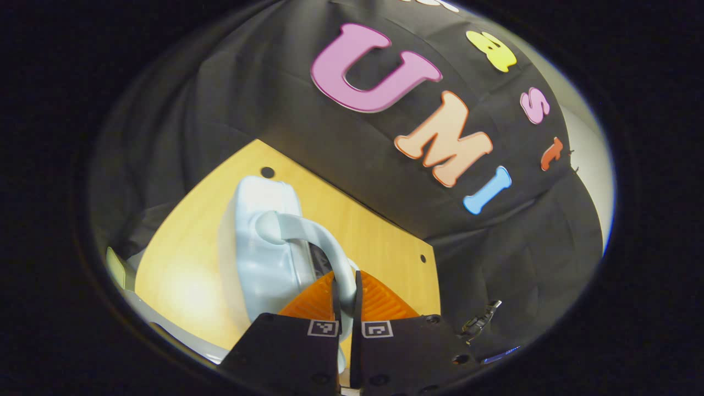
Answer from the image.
What depth would a depth sensor at the camera report for the surface at column 397, row 315? around 7.6 cm
What depth would a depth sensor at the camera report for the surface at column 374, row 196? around 69.9 cm
What depth would a depth sensor at the camera report for the surface at column 494, row 170? around 51.4 cm
